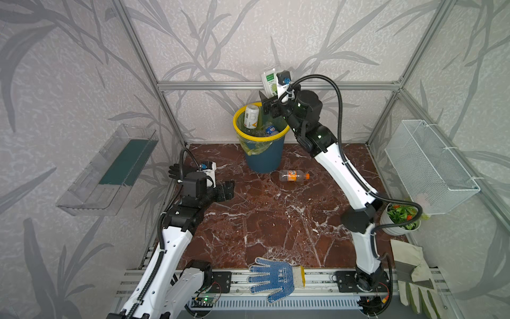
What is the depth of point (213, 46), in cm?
85.7
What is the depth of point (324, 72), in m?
0.948
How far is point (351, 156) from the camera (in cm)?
118.0
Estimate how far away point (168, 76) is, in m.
0.955
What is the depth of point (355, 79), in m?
0.976
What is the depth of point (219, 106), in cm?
108.9
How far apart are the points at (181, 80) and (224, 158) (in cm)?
46.4
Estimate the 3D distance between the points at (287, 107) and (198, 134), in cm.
82.3
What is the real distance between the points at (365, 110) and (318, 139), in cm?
75.3
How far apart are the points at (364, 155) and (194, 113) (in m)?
1.028
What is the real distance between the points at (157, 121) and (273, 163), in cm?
65.6
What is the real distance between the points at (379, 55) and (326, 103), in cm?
31.5
